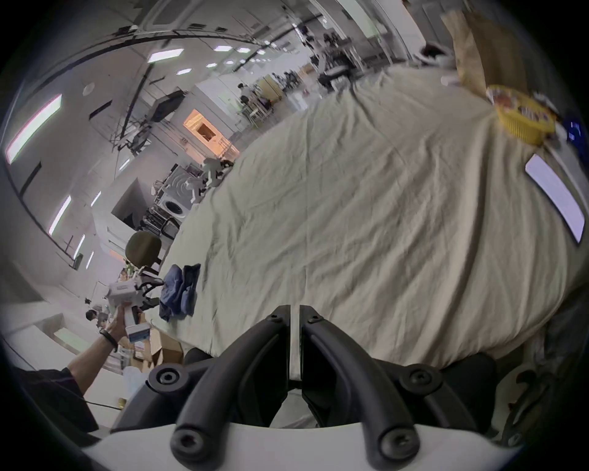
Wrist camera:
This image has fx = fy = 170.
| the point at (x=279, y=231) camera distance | 326 millimetres |
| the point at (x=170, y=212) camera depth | 2558 millimetres |
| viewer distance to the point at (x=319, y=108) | 634 millimetres |
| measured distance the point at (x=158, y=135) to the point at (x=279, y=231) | 8475 millimetres |
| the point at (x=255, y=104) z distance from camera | 4740 millimetres |
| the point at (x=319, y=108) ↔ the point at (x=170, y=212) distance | 3007 millimetres |
